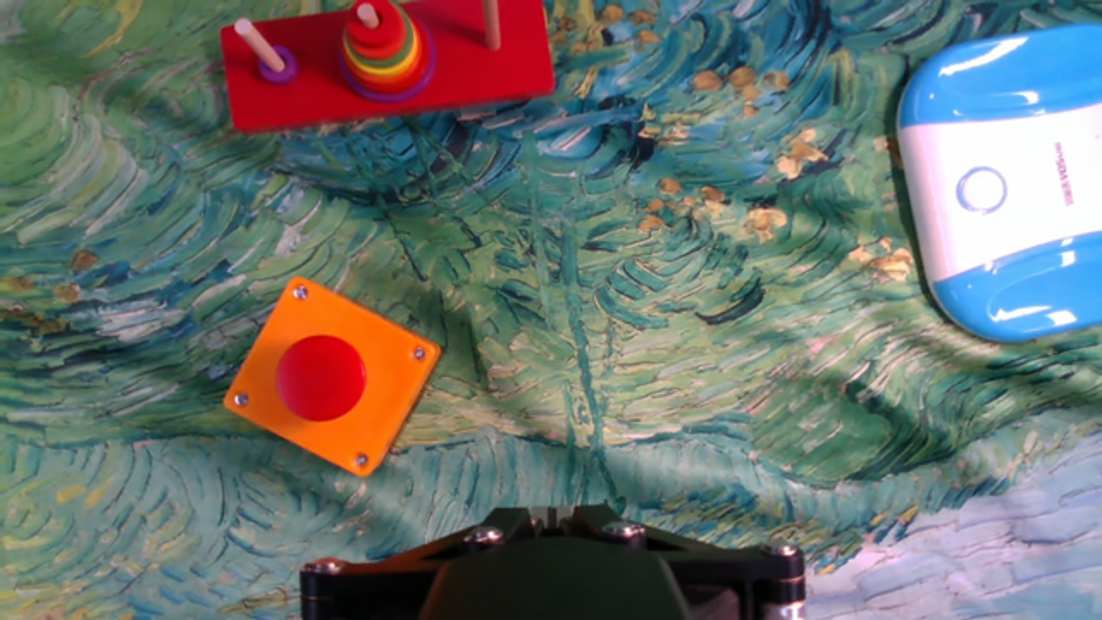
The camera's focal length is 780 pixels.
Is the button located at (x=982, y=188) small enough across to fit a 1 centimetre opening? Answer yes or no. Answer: no
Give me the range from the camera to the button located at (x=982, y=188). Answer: 43.2 centimetres
